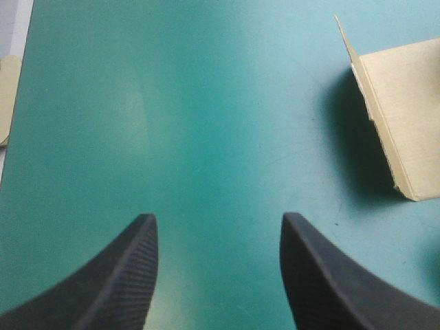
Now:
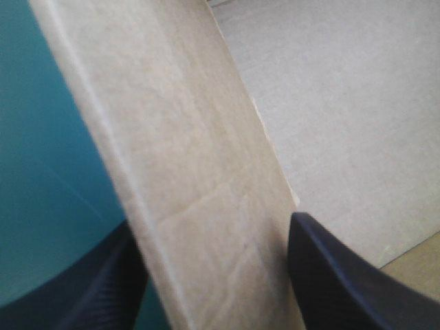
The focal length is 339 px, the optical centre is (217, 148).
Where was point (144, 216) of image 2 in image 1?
moved
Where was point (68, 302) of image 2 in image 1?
on the gripper
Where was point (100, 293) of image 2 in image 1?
on the gripper
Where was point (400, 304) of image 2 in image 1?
on the gripper
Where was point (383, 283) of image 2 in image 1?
on the gripper
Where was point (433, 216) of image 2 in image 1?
out of view
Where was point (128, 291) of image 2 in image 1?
on the gripper
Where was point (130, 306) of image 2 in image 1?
on the gripper
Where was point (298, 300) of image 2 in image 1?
on the gripper
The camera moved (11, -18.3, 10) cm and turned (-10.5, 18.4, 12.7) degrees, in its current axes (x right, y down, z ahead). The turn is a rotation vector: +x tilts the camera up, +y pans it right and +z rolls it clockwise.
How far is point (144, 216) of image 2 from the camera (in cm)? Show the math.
Match in image 1: it moved, so can't triangulate
Depth ≈ 6.5 cm
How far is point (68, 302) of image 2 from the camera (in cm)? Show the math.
Match in image 1: it moves with the camera, so can't triangulate
Depth ≈ 6.8 cm
